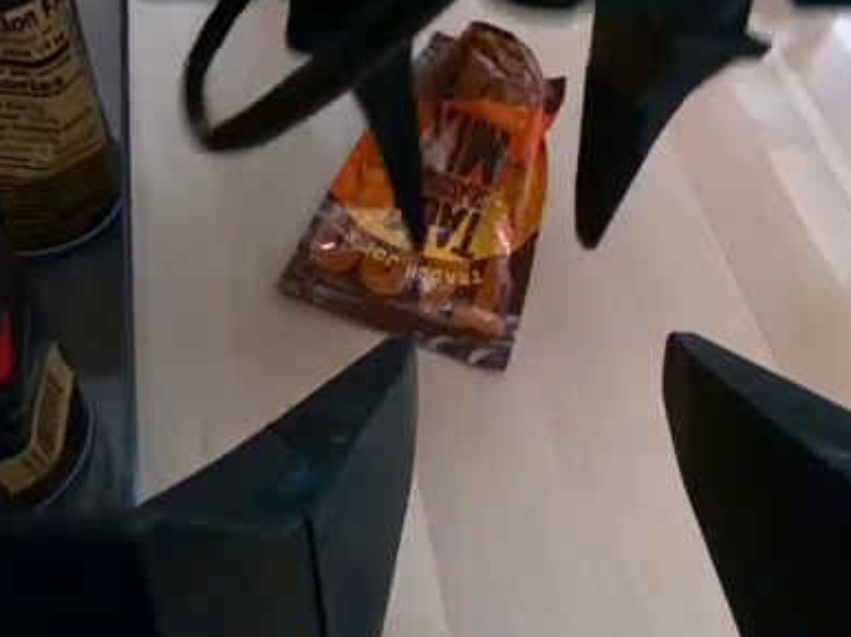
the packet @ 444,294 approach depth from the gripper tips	0.130 m
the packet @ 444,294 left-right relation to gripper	left
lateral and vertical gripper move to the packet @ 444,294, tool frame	0.019 m left and 0.046 m down
